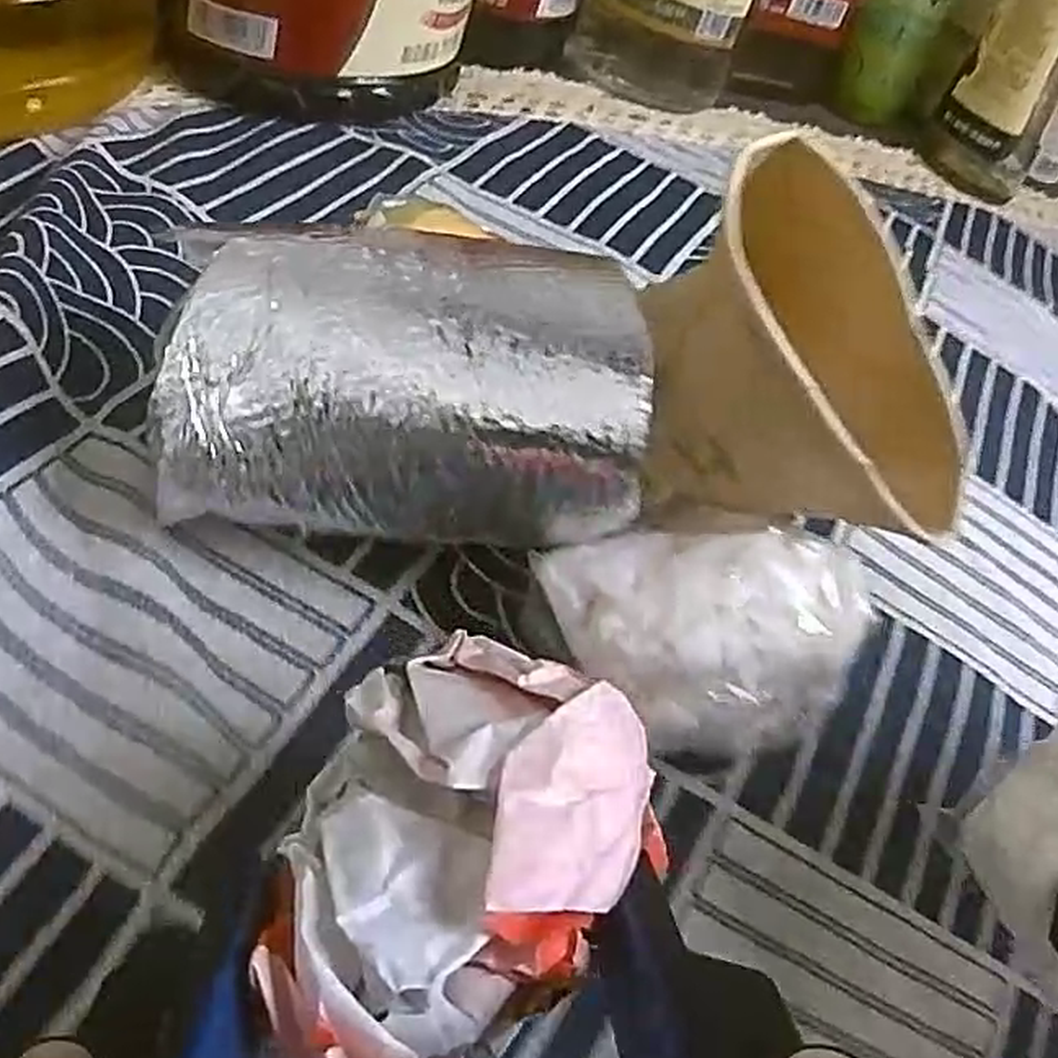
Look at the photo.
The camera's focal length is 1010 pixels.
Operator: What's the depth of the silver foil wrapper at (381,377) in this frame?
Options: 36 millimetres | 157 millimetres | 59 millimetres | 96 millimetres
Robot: 157 millimetres
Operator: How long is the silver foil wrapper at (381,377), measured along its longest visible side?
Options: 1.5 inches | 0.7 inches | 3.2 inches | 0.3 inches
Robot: 3.2 inches
